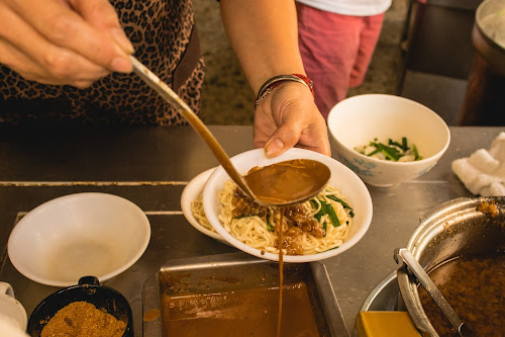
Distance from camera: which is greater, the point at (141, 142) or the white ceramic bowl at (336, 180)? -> The point at (141, 142).
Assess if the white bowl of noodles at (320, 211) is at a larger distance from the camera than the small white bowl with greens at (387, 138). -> No.
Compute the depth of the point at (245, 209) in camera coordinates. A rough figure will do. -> Roughly 62 centimetres.
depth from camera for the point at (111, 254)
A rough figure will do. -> Roughly 64 centimetres.
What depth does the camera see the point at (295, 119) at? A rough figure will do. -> Roughly 65 centimetres.
